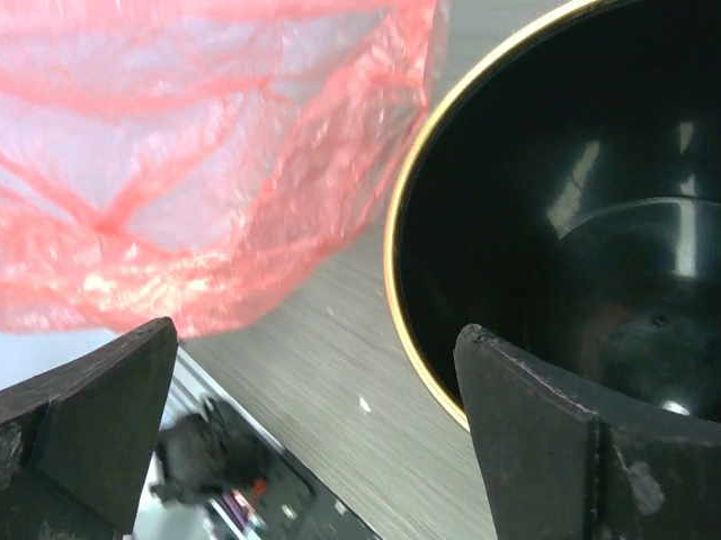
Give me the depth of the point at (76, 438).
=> 8.7 cm
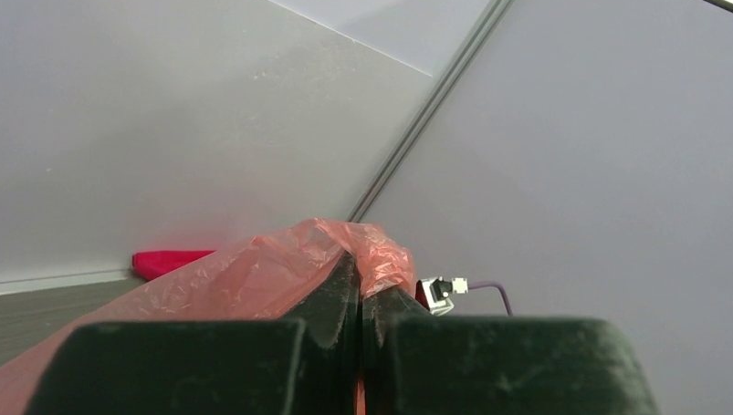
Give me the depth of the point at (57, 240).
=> 66.9 cm
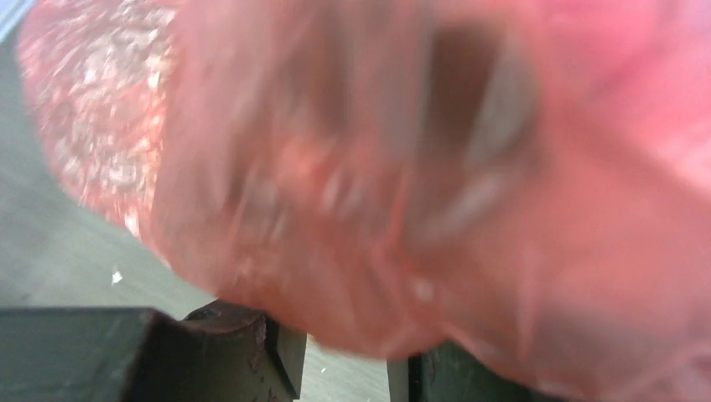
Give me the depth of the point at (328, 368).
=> 41.7 cm
